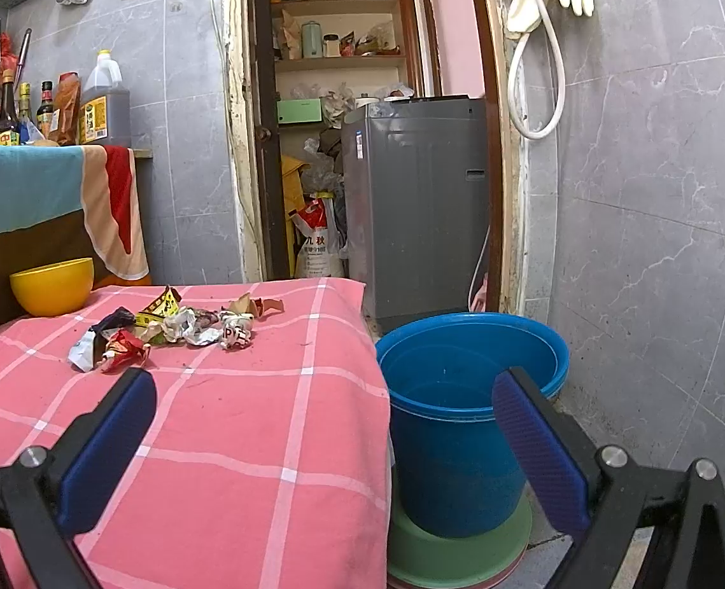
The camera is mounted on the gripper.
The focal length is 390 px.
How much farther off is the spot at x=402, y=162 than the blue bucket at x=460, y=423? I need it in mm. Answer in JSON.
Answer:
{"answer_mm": 871}
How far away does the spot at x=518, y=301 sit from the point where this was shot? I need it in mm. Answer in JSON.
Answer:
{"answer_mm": 1063}
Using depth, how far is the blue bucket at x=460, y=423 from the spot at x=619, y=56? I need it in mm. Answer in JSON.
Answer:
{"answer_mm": 789}
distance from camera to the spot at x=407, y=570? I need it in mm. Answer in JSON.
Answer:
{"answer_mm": 515}
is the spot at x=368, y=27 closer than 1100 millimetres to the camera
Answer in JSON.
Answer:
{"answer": false}
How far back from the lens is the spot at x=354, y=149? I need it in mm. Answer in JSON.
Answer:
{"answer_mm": 1397}
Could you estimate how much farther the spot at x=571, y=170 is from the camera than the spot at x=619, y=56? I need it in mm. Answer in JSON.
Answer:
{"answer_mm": 294}
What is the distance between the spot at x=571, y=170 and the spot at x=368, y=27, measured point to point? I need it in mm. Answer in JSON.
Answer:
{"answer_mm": 1692}
